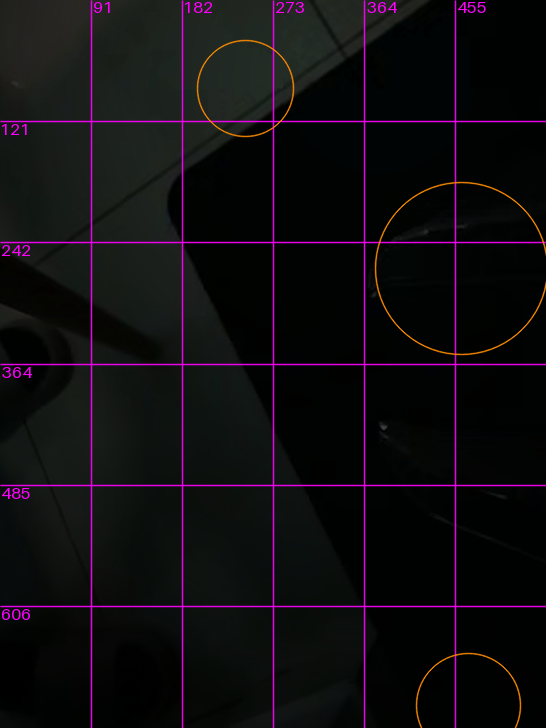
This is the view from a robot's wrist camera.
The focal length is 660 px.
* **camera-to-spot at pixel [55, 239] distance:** 31.4 inches
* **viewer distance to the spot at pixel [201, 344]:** 27.8 inches
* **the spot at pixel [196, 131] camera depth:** 28.6 inches
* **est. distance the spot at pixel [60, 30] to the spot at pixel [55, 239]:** 10.8 inches
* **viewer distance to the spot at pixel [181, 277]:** 28.3 inches
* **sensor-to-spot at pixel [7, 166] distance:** 32.9 inches
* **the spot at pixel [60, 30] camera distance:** 32.2 inches
